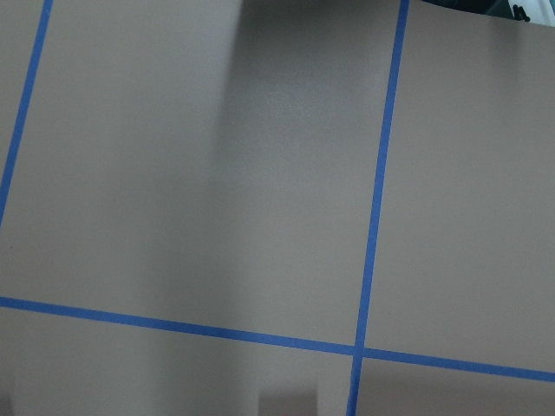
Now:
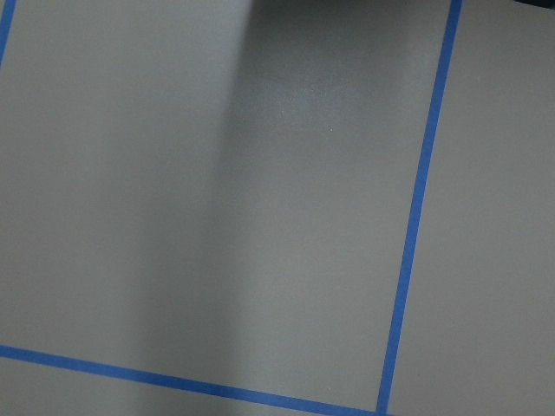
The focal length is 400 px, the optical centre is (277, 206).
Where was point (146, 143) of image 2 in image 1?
[156, 131]
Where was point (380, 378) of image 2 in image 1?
[357, 317]
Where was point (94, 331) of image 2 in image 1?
[117, 287]
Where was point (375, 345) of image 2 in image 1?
[352, 290]
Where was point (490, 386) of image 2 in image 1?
[449, 321]
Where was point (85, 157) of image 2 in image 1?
[107, 144]
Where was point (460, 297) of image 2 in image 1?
[420, 248]
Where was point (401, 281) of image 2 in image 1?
[370, 236]
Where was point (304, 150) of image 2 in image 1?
[286, 132]
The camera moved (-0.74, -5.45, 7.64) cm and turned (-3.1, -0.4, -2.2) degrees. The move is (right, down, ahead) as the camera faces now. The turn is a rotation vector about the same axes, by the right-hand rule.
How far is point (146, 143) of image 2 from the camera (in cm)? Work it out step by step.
Same point in image 1: (156, 131)
Lens distortion: small
With the camera's turn undone = (156, 131) rotated by (3.1, 0.4, 2.2) degrees = (161, 104)
Parallax in y = 104 − 143 = -39 px
Pixels from centre = 104 − 206 = -102 px
Depth = (focal length × move down − pixels from centre × move ahead) / parallax = (400 × (-5.45) − (-102) × 7.64) / (-39) = (-2180 − (-779.28)) / (-39) = -1400.72 / (-39) = 35.9 cm
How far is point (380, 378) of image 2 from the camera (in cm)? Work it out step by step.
Same point in image 1: (357, 317)
Lens distortion: small
With the camera's turn undone = (357, 317) rotated by (3.1, 0.4, 2.2) degrees = (355, 297)
Parallax in y = 297 − 378 = -81 px
Pixels from centre = 297 − 206 = 91 px
Depth = (focal length × move down − pixels from centre × move ahead) / parallax = (400 × (-5.45) − 91 × 7.64) / (-81) = (-2180 − 695.24) / (-81) = -2875.24 / (-81) = 35.5 cm
